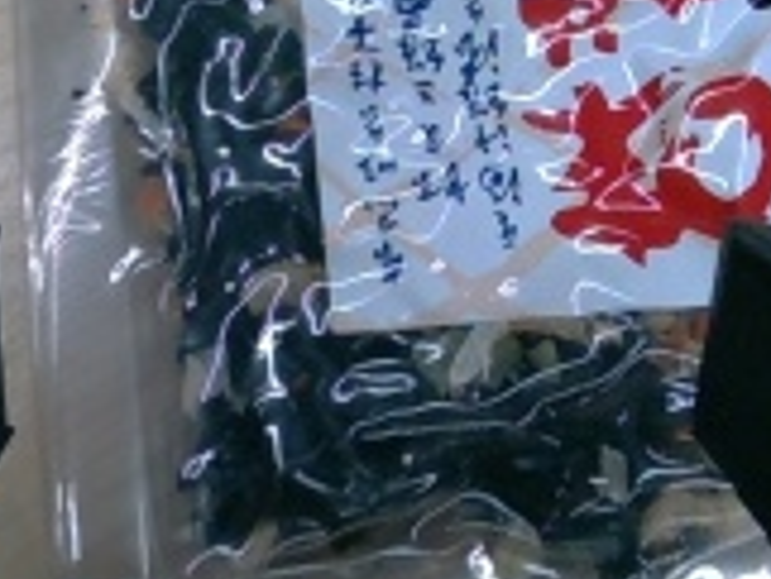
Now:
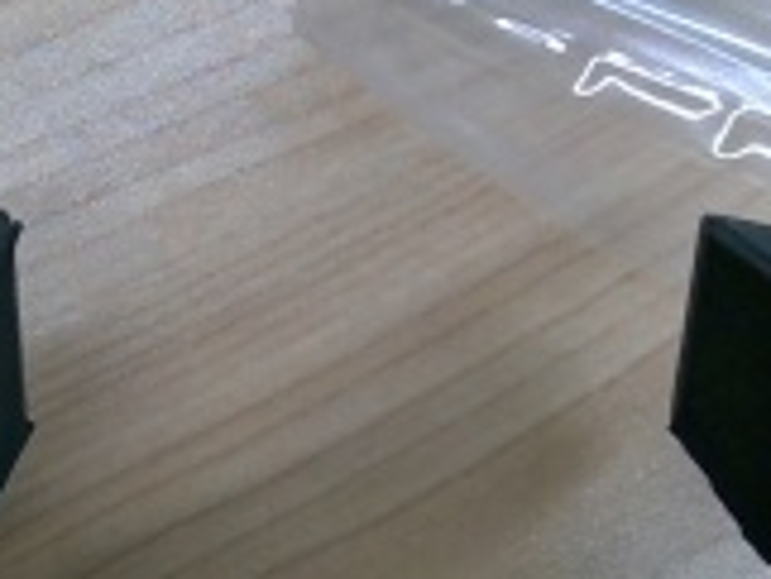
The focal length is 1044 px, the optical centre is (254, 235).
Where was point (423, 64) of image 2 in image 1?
out of view
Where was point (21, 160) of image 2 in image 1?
out of view
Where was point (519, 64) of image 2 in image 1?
out of view
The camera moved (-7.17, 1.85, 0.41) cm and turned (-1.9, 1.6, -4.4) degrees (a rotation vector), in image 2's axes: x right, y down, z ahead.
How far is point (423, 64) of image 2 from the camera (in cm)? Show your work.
In image 1: out of view, so can't triangulate
Depth by eye ~ 12.6 cm
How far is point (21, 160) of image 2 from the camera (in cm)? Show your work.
In image 1: out of view, so can't triangulate
Depth by eye ~ 11.9 cm
